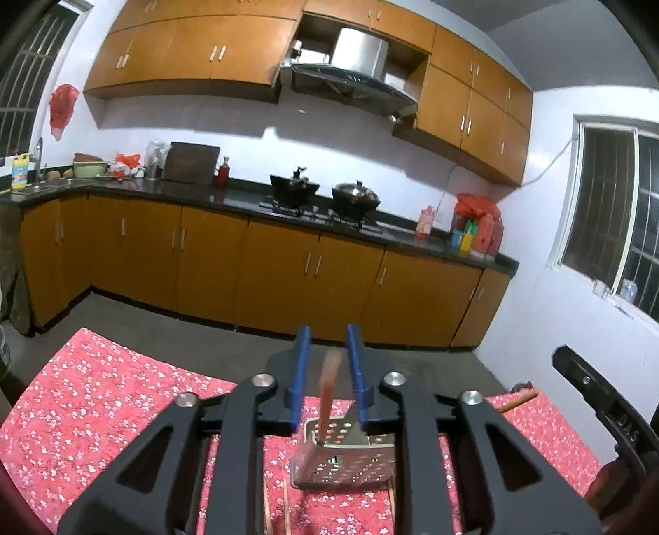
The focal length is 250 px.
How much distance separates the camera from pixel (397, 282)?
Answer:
around 1.483 metres
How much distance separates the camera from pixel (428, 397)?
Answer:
around 0.071 metres
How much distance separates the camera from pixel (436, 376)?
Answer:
around 1.492 metres
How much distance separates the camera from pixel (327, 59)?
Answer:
around 1.405 metres
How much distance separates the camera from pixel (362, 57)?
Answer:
around 1.207 metres
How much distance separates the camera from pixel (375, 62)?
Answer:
around 1.229 metres
